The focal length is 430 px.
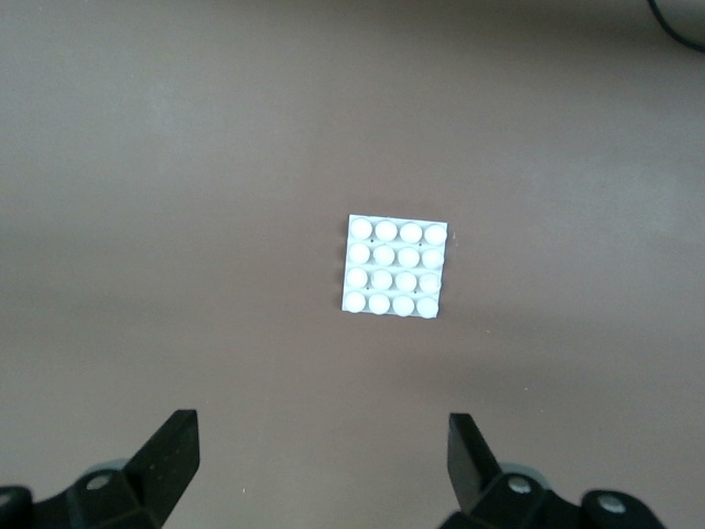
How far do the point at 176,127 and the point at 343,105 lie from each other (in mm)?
213

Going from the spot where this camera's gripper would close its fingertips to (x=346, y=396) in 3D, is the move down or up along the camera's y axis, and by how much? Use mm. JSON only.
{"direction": "down", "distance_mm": 121}

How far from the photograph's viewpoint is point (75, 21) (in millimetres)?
520

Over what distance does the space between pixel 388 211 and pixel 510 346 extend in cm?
25.0

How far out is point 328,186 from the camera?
1.807 feet

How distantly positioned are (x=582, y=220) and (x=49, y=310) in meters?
0.724

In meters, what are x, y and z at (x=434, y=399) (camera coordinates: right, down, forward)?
(0.110, 0.186, 0.593)

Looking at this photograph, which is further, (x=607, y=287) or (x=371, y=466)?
(x=371, y=466)

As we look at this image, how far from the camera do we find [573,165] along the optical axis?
54.7 cm

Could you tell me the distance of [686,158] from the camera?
21.48 inches

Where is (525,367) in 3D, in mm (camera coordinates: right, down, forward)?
(236, 140, 587)

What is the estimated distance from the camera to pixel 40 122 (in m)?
0.537

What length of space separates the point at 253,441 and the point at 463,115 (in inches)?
20.66

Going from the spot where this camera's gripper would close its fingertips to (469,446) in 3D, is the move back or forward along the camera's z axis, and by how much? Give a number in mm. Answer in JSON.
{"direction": "back", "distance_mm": 40}

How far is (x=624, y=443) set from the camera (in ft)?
1.979

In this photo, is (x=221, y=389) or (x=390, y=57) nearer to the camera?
(x=390, y=57)

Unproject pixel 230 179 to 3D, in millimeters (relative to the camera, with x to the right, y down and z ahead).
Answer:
(-160, -112, 548)

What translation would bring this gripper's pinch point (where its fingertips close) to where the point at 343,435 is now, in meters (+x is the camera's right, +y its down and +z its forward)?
(-0.006, 0.180, 0.437)

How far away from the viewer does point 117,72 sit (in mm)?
528

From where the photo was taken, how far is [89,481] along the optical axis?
117 millimetres

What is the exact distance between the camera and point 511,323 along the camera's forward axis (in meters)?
0.578

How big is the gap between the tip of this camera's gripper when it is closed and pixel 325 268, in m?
0.408

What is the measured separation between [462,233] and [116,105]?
471 mm

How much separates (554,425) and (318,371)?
0.342m

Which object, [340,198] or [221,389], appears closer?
[340,198]
